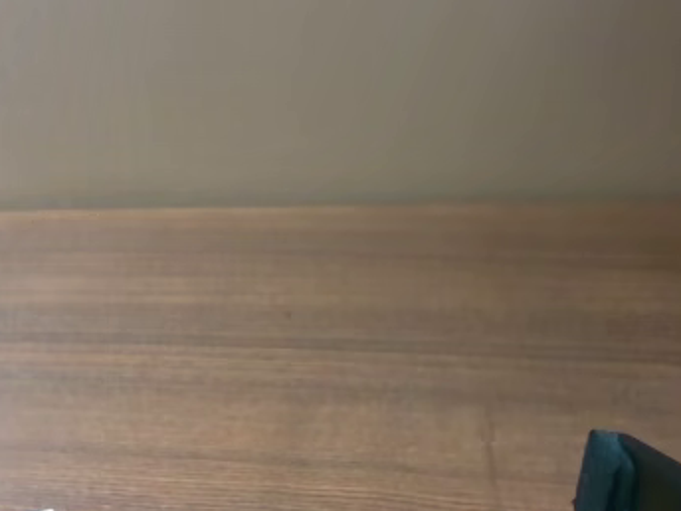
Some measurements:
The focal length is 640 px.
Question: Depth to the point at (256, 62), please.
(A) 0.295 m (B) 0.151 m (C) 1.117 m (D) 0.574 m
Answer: D

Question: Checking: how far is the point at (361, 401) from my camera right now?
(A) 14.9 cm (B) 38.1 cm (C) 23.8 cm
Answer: B

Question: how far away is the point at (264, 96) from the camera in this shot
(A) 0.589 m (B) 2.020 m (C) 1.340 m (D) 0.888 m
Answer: A

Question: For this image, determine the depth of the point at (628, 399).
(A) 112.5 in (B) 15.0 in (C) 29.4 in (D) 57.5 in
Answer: B

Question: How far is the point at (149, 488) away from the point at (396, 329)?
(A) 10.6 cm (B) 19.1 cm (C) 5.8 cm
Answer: B

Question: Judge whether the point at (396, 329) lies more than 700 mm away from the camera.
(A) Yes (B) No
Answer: B

